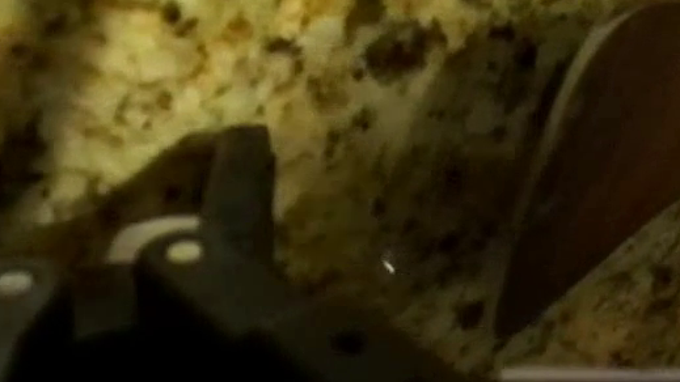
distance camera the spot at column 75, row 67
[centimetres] The z-distance from the camera to the spot at column 75, row 67 is 14.4 centimeters.
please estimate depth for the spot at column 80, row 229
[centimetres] The photo places the spot at column 80, row 229 at a depth of 15.9 centimeters.
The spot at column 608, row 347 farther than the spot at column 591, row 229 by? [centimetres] Taking the spot at column 591, row 229 as the reference, the spot at column 608, row 347 is farther away by 5.3 centimeters.
